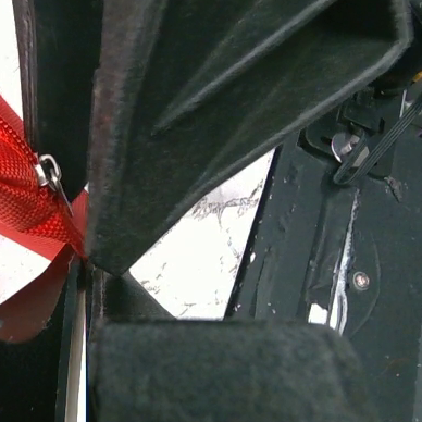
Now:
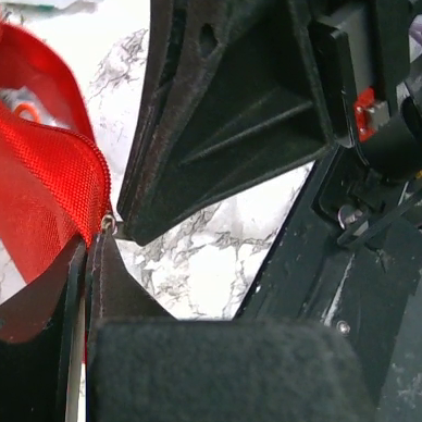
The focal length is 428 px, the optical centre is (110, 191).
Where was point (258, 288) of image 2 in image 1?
[252, 257]
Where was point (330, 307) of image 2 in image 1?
[341, 258]
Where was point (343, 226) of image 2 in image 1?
[339, 159]
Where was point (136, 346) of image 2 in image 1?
on the gripper
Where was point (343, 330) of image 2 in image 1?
[361, 283]
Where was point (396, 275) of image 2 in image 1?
[412, 202]
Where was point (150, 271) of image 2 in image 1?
hidden
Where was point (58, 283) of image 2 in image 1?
on the gripper
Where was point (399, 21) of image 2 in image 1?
moved
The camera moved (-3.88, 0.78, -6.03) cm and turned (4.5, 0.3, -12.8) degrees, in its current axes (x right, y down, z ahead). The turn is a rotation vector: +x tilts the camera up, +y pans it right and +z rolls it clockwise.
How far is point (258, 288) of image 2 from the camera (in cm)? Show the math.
In image 1: (252, 257)
Lens distortion: small
Without the rotation = (252, 257) rotated by (-4.5, -0.3, 12.8) degrees = (230, 322)
Shift in y = 322 - 288 = 34 px
Pixels from centre = 322 - 191 = 131 px
Depth = (focal length * move down - pixels from centre * move ahead) / shift = (428 * 0.78 - 131 * (-6.03)) / 34 = (333.84 - (-789.93)) / 34 = 1123.77 / 34 = 33.1 cm
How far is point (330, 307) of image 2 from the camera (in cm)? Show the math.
In image 1: (341, 258)
Lens distortion: small
Without the rotation = (341, 258) rotated by (-4.5, -0.3, 12.8) degrees = (318, 343)
Shift in y = 343 - 307 = 36 px
Pixels from centre = 343 - 191 = 152 px
Depth = (focal length * move down - pixels from centre * move ahead) / shift = (428 * 0.78 - 152 * (-6.03)) / 36 = (333.84 - (-916.56)) / 36 = 1250.4 / 36 = 34.7 cm
